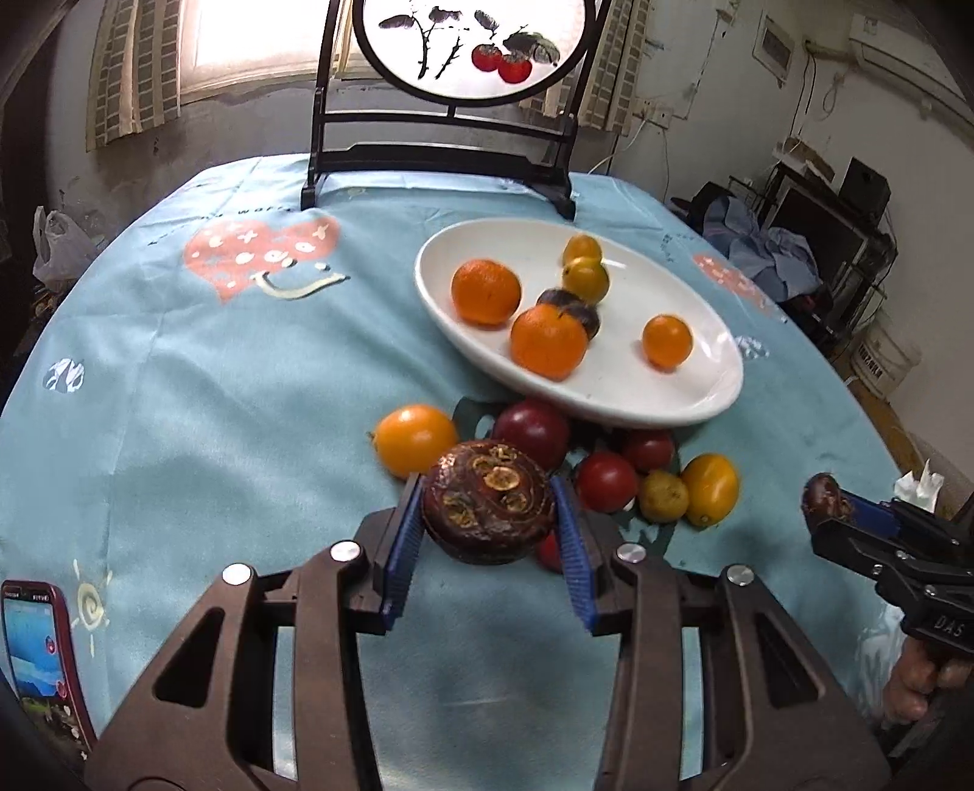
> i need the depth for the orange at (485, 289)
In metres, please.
0.224 m.
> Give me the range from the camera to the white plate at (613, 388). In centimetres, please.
22.7 cm.
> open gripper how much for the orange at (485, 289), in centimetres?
4.4 cm.
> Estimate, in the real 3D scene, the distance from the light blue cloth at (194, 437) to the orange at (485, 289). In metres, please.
0.189 m.
